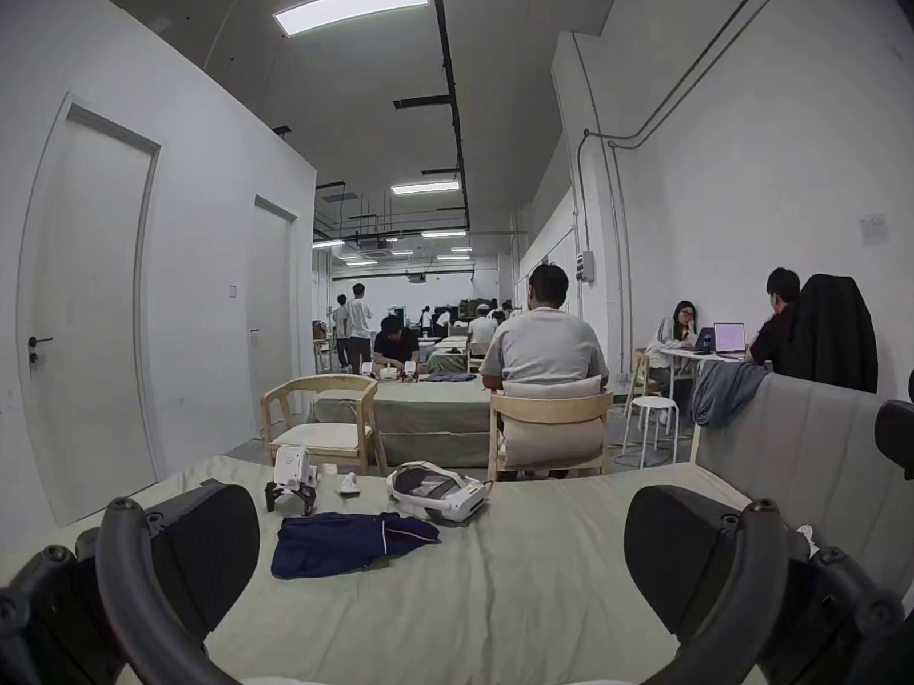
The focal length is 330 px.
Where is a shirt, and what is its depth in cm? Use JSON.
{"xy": [547, 345], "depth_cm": 130.5}
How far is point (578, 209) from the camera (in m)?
4.153
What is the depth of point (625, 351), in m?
3.427
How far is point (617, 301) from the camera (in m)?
3.435
